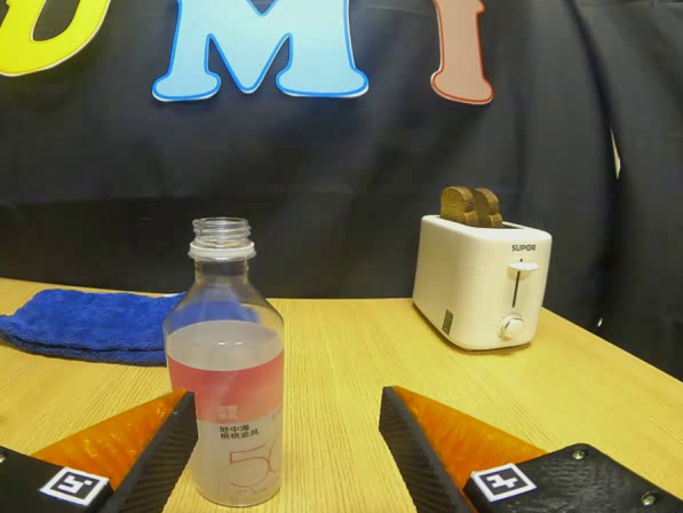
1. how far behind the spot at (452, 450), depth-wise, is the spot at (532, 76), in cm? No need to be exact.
~50 cm
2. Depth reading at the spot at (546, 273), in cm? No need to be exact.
~38 cm
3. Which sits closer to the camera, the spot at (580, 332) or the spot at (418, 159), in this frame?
The spot at (580, 332)
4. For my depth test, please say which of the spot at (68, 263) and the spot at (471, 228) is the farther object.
The spot at (68, 263)
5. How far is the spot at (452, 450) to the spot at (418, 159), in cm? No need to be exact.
~58 cm
